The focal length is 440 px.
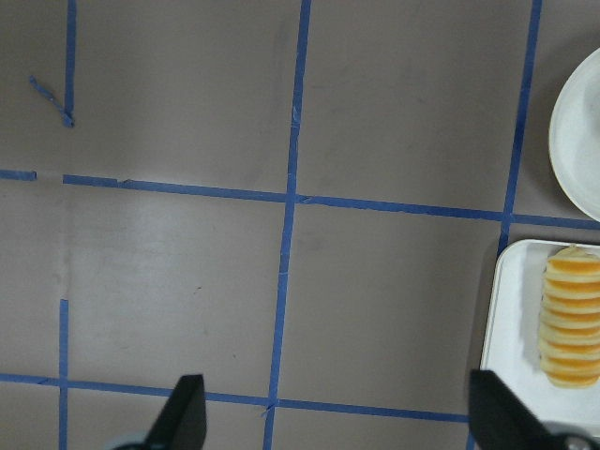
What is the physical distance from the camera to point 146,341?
1.634 feet

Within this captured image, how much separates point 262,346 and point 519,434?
40.8 centimetres

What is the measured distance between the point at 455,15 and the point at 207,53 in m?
0.255

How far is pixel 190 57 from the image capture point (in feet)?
1.477

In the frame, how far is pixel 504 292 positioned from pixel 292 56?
1.128 ft

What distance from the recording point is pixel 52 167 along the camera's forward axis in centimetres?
46.9

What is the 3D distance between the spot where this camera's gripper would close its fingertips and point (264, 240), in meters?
0.326

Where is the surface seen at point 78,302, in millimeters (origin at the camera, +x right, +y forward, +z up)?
(-252, 491, -85)

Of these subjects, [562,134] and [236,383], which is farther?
[236,383]

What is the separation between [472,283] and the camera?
1.591 ft

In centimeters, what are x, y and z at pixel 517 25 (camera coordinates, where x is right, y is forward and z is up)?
(21.9, 44.0, 20.4)

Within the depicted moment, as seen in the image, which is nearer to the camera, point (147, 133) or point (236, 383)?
point (147, 133)

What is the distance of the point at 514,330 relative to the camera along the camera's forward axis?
19.26 inches

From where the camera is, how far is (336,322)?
1.619 ft

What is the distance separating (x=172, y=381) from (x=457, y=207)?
37.7cm

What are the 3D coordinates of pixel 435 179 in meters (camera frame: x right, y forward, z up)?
(0.144, 0.467, 0.051)

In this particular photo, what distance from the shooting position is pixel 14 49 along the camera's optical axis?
450 mm

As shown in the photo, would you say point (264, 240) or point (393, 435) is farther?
point (393, 435)

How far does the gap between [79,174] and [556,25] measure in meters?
0.522

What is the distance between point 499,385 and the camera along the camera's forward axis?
0.132 metres

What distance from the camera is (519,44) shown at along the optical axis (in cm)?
44.3

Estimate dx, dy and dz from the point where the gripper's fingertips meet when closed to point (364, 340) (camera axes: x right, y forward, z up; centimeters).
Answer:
(6.0, 33.6, -7.2)

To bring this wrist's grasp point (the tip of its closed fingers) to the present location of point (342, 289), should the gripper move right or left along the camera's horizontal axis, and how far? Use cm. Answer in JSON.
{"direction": "right", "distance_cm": 3.4}

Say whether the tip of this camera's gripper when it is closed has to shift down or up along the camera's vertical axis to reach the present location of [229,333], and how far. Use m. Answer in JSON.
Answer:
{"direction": "down", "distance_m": 0.064}

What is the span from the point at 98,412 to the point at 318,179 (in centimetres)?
37.5
